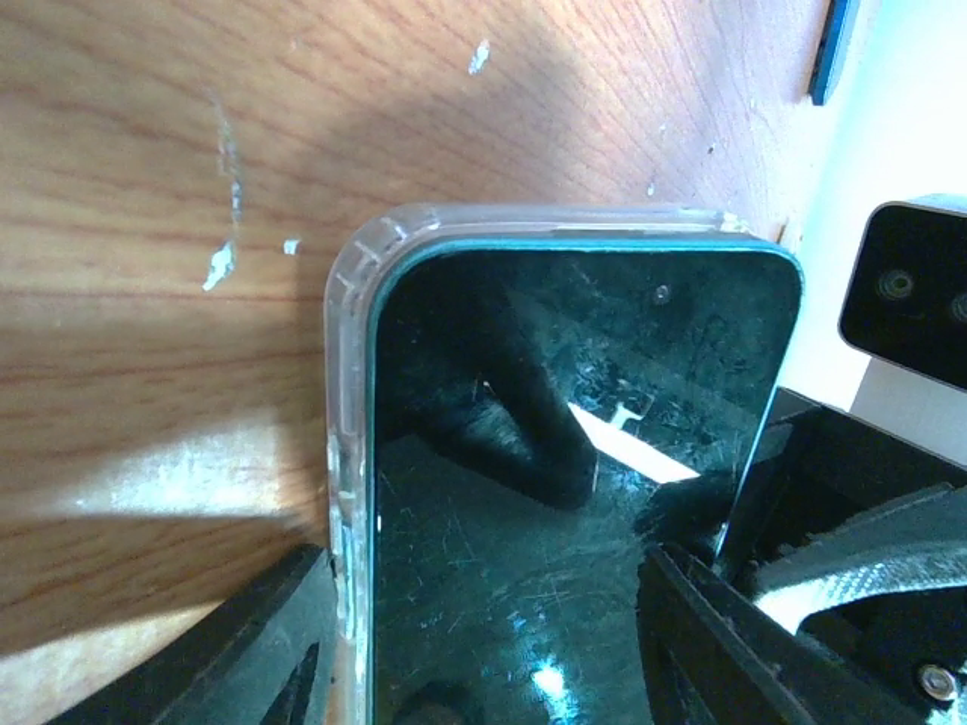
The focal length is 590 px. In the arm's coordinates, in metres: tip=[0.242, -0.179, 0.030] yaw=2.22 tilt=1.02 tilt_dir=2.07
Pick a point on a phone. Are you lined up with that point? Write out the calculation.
Phone: at (568, 366)
Spot straight below the gripper: (484, 579)
Offset right in the image ~ 0.017 m
Offset up in the image ~ 0.034 m
Image right, in the arm's axes = (cos(yaw), sin(yaw)) = (cos(2.22), sin(2.22)) = (-0.605, 0.797)
Image up, in the arm's axes = (-sin(yaw), cos(yaw)) = (-0.797, -0.605)
Move = offset right * image right + offset up * image up = 0.017 * (-0.605, 0.797) + 0.034 * (-0.797, -0.605) = (-0.037, -0.007) m
Goal = tip + move = (0.242, -0.179) + (-0.037, -0.007) = (0.205, -0.186) m
Length of the move = sqrt((-0.037)**2 + (-0.007)**2) = 0.038 m
Lined up (within 0.02 m)? 0.038 >= 0.02, so no
